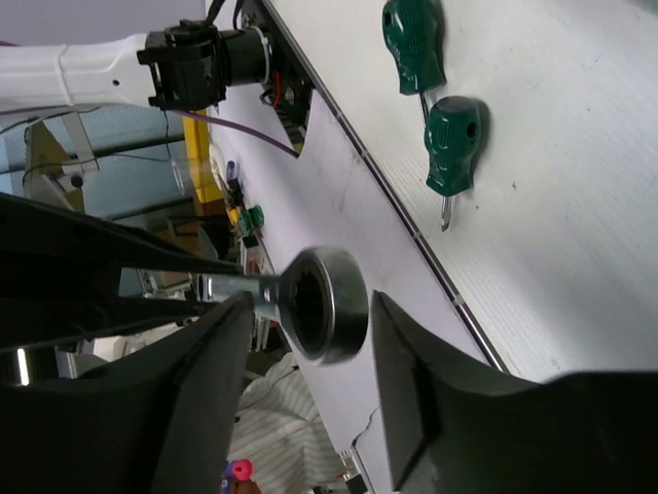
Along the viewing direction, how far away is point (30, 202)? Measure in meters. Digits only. 0.170
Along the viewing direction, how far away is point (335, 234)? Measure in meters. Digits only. 0.488
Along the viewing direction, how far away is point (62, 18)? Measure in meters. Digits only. 0.636
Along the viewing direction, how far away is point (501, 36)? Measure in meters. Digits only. 0.217
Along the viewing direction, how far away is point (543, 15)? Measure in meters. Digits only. 0.194
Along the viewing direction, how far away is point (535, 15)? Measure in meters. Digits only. 0.198
